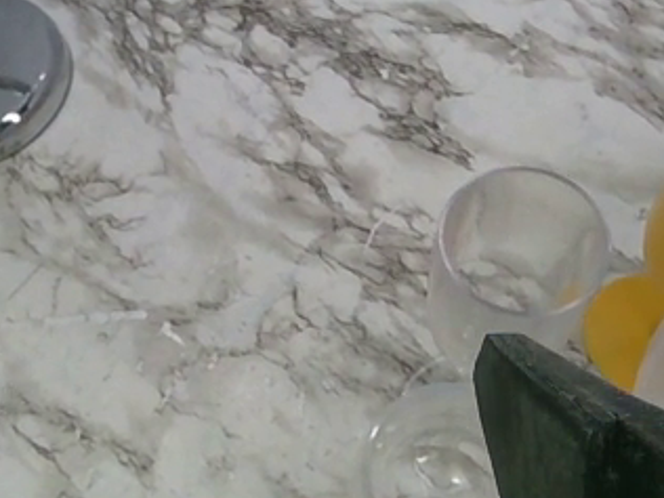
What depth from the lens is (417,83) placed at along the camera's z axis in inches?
21.59

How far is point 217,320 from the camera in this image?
479mm

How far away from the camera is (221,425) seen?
1.482ft

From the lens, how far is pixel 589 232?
0.903ft

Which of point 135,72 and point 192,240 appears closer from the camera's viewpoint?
point 192,240

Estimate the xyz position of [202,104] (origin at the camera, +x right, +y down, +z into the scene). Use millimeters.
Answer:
(-87, -97, 548)

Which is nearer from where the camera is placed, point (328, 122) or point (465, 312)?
point (465, 312)

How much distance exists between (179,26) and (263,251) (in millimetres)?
190

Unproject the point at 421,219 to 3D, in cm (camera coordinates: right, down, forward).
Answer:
(5.3, -1.8, 50.4)

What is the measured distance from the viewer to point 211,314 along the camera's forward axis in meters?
0.481

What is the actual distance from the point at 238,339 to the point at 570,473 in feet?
1.233

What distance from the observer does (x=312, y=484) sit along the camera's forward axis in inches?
17.19

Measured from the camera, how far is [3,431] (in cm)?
45.4

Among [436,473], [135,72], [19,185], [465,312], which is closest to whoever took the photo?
[465,312]

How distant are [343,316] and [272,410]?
6.8 centimetres

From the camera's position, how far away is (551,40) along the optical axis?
22.00 inches

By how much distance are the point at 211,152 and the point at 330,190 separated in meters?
0.083

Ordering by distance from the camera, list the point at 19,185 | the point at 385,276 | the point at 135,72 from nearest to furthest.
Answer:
the point at 385,276
the point at 19,185
the point at 135,72

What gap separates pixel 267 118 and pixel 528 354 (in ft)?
1.403

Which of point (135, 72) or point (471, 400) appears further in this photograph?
point (135, 72)

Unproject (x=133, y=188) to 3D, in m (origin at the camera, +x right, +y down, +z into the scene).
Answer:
(-0.127, -0.039, 0.521)

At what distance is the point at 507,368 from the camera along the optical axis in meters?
0.134

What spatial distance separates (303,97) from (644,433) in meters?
0.469
